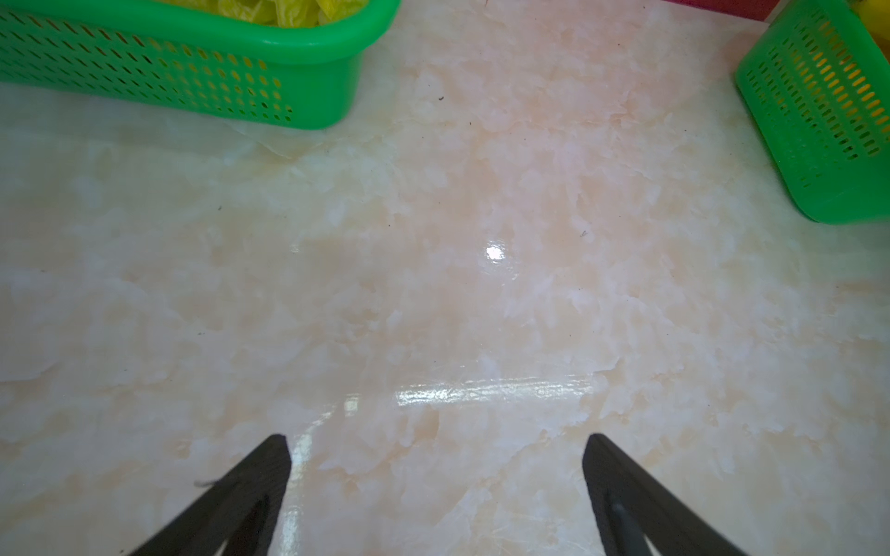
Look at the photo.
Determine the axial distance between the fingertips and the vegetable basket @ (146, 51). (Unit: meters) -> 0.13 meters
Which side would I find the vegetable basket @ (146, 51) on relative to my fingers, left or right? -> left
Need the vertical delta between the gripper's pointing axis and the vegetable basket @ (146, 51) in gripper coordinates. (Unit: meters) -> 0.11 meters up
